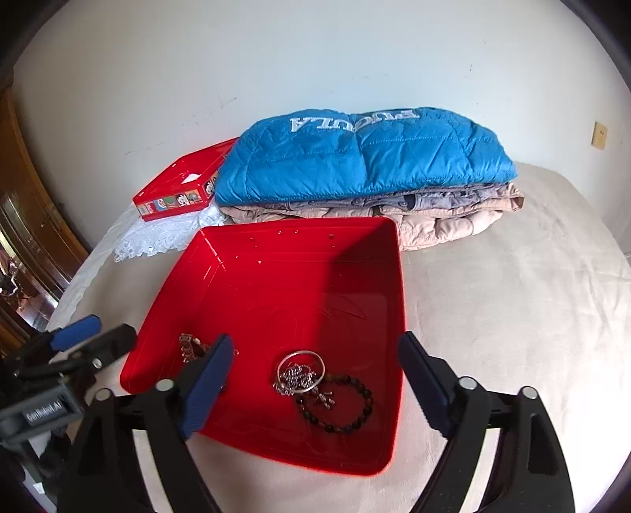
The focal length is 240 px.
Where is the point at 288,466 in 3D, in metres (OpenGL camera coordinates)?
(-0.023, -0.168, -0.155)

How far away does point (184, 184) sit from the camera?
401 millimetres

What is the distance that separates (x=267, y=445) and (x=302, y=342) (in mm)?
111

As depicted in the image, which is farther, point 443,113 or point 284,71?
point 284,71

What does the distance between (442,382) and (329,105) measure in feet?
1.882

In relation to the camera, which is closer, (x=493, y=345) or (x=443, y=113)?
(x=493, y=345)

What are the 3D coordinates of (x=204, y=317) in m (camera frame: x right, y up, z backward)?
(-0.141, -0.061, -0.283)

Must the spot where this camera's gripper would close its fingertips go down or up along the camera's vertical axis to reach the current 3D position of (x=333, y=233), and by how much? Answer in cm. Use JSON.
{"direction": "up", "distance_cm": 7.7}

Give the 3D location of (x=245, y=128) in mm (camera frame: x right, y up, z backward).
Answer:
(-180, 362, -532)

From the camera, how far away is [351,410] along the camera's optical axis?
183 mm

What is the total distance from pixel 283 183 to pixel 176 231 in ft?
0.771

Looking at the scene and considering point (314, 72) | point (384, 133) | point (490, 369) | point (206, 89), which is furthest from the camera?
point (206, 89)

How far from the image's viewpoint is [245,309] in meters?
0.281

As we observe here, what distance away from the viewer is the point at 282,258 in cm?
31.6

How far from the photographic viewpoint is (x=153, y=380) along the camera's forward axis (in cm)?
20.6

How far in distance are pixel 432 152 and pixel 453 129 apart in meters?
0.077

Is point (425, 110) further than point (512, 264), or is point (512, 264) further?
point (425, 110)

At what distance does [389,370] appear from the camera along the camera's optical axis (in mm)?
200

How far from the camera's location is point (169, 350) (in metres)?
0.238

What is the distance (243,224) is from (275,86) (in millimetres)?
404

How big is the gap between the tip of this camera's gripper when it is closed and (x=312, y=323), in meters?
0.125

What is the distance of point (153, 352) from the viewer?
8.39 inches

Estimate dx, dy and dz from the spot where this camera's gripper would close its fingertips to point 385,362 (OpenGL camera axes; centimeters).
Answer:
(6.4, -5.0, -7.7)

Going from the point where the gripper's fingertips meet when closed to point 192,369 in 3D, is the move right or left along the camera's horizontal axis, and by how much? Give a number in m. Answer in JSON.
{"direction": "left", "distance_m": 0.048}

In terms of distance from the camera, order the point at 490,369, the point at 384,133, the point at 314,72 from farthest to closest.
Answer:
the point at 314,72, the point at 384,133, the point at 490,369

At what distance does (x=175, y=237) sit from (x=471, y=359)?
0.484 m

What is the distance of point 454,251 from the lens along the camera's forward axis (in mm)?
276
